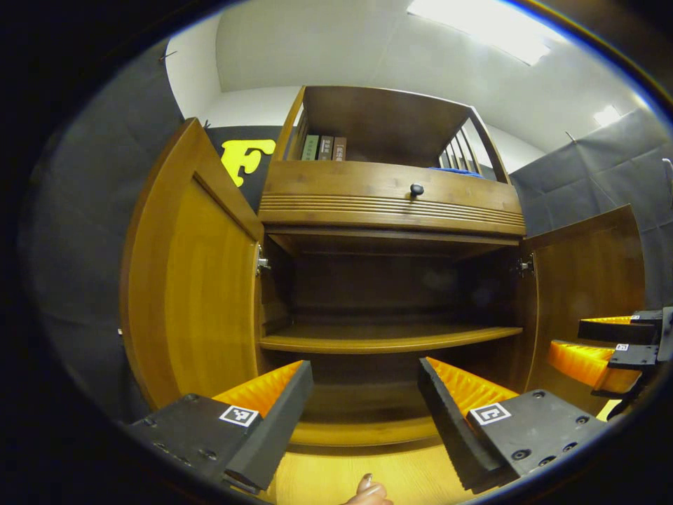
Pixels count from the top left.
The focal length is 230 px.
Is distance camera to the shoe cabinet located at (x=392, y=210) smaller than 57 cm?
yes
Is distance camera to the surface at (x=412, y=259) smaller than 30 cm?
no
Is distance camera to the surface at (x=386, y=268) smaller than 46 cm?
no
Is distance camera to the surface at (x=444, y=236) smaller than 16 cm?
no
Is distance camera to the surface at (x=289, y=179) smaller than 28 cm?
no
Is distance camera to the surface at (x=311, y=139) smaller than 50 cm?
no
